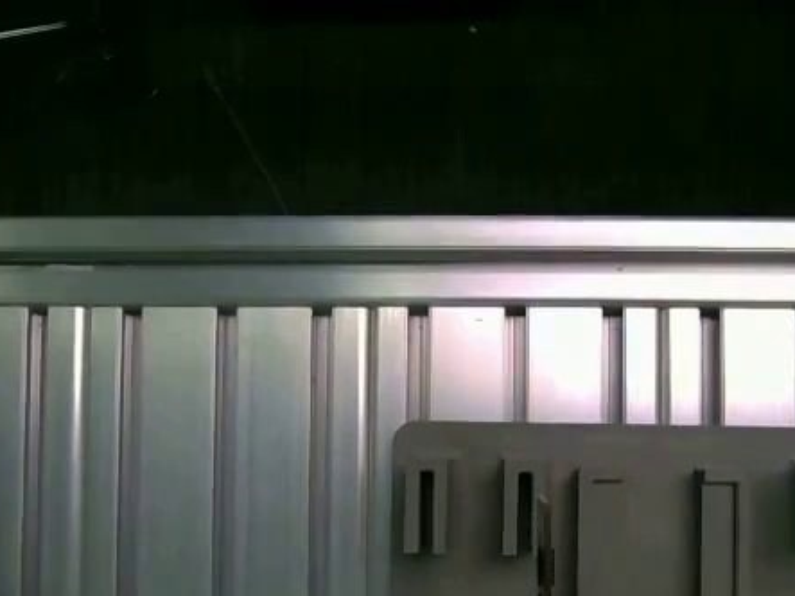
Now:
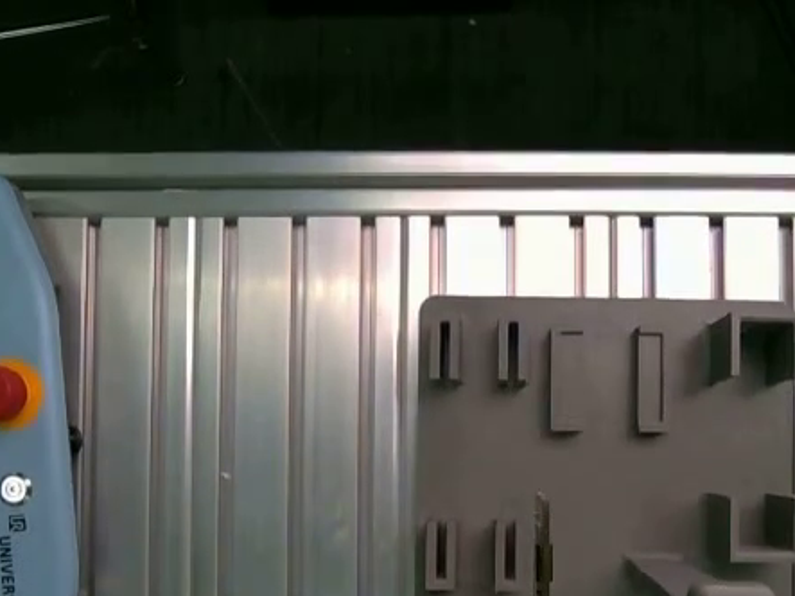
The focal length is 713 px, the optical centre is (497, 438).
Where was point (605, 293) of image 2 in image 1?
[652, 412]
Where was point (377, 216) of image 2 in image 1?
[335, 306]
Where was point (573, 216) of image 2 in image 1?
[607, 306]
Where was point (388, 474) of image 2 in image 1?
out of view
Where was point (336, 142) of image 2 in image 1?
[323, 162]
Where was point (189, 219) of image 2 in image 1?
[75, 309]
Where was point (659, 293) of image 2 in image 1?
[727, 413]
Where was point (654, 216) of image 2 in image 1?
[720, 307]
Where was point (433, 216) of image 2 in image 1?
[412, 306]
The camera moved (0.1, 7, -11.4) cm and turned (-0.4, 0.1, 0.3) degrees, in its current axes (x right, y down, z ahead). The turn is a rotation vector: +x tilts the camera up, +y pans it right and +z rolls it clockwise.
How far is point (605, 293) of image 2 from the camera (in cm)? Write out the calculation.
Match in image 1: (652, 412)
Lens distortion: small
Corrected for the turn = (652, 412) rotated by (0.4, -0.1, -0.3) degrees = (651, 406)
Parallax in y = 406 − 293 = 113 px
Pixels from centre = 406 − 438 = -32 px
Depth = (focal length × move down − pixels from centre × move ahead) / parallax = (713 × 7 − (-32) × (-11.4)) / 113 = (4991 − 364.8) / 113 = 4626.2 / 113 = 40.9 cm
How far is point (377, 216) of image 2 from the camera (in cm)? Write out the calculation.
Match in image 1: (335, 306)
Lens distortion: small
Corrected for the turn = (335, 306) rotated by (0.4, -0.1, -0.3) degrees = (333, 302)
Parallax in y = 302 − 216 = 86 px
Pixels from centre = 302 − 438 = -136 px
Depth = (focal length × move down − pixels from centre × move ahead) / parallax = (713 × 7 − (-136) × (-11.4)) / 86 = (4991 − 1550.4) / 86 = 3440.6 / 86 = 40.0 cm
